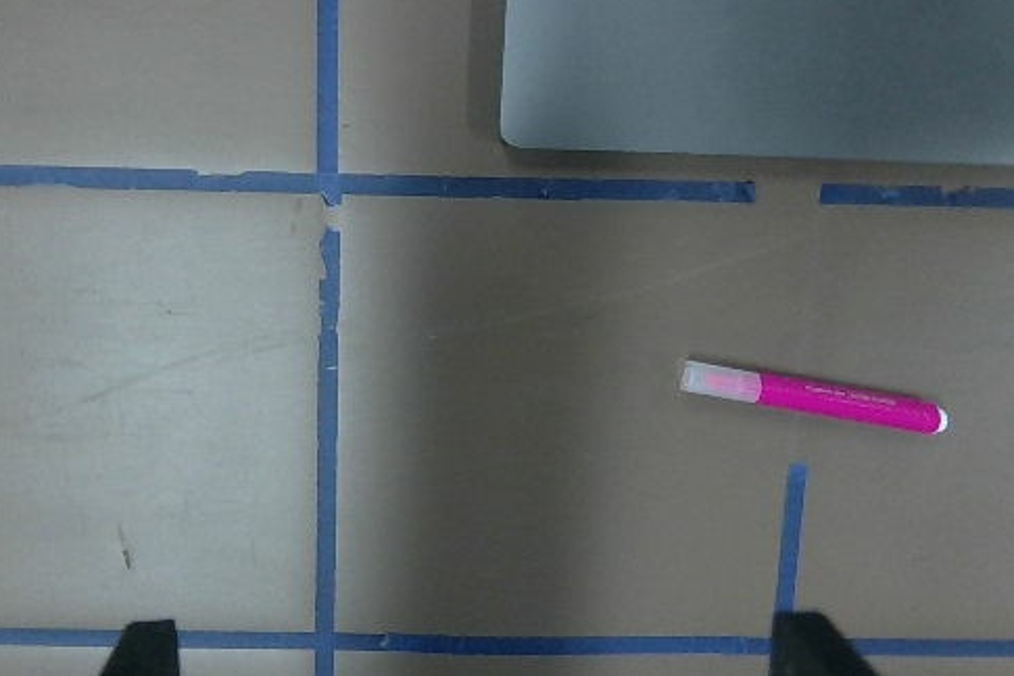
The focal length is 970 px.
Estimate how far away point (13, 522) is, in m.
0.501
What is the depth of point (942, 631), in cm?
51.6
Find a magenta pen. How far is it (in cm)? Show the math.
Location: (718, 380)
Opposite edges: (684, 374), (949, 421)
Apparent span = √((949 - 684)² + (421 - 374)²) = 269 px
Physical span ≈ 13.6 cm
Distance from the camera = focal length · physical span / apparent span = 970 · 13.6 / 269 = 49.0 cm
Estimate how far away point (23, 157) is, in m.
0.467
